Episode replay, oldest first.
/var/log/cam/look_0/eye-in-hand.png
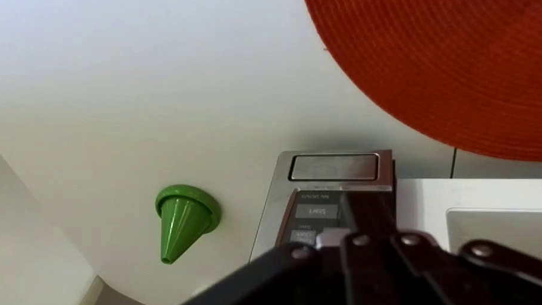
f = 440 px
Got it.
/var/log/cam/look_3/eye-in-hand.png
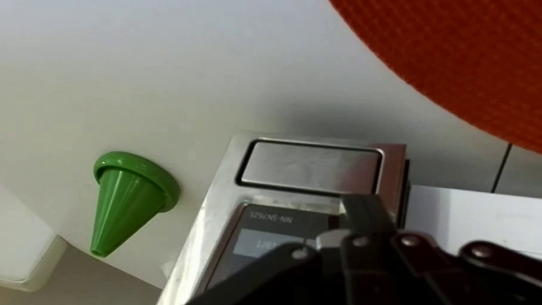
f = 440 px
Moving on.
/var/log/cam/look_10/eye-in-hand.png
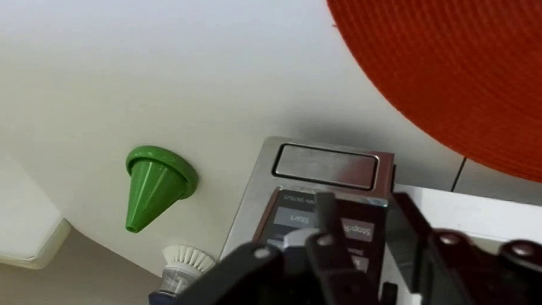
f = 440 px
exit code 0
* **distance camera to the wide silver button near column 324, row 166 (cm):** 27.9
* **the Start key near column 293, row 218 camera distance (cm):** 25.7
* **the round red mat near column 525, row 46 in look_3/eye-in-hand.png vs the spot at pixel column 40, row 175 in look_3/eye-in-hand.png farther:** spot at pixel column 40, row 175 in look_3/eye-in-hand.png
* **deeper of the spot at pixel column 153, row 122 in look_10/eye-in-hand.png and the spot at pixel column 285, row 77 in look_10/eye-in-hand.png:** spot at pixel column 153, row 122 in look_10/eye-in-hand.png
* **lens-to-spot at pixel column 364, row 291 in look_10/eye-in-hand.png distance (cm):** 9.5
